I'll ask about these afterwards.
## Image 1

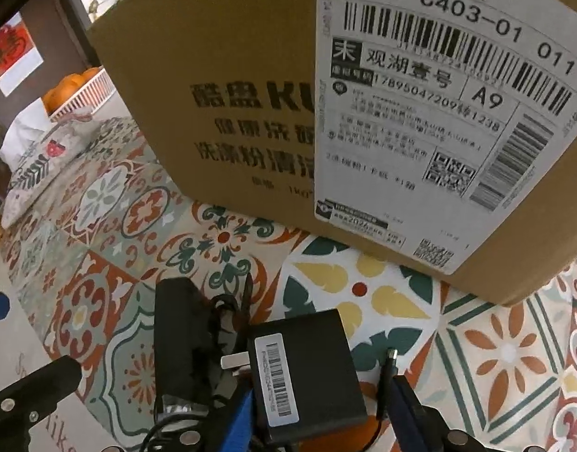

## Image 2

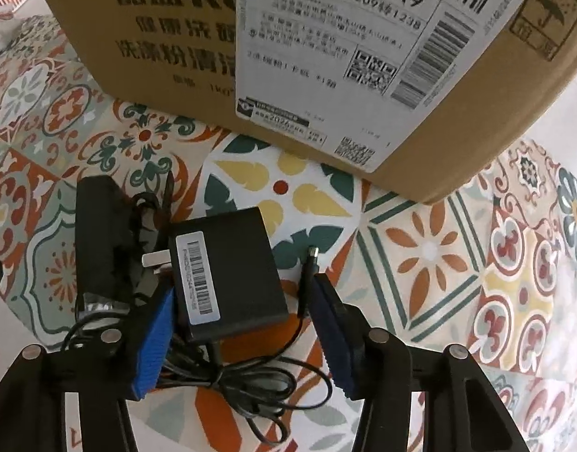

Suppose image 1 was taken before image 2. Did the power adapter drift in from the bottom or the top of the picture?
the bottom
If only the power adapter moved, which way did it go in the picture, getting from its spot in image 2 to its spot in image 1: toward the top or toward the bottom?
toward the bottom
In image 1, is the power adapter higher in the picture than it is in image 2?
no
